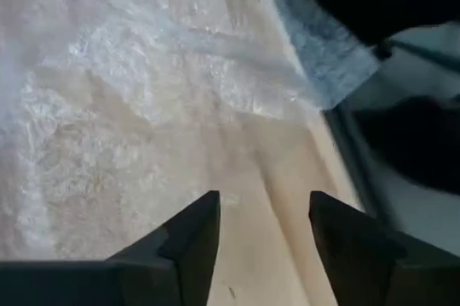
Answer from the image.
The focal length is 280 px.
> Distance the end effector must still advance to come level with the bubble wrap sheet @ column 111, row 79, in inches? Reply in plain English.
In the pointing direction, the distance still to close between the jaws and the bubble wrap sheet @ column 111, row 79 is 3.9 in.
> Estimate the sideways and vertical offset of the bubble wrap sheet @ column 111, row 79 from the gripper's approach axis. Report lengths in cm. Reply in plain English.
Aligning the claw with the bubble wrap sheet @ column 111, row 79 in the gripper's own frame takes 10.2 cm to the left and 4.0 cm up.
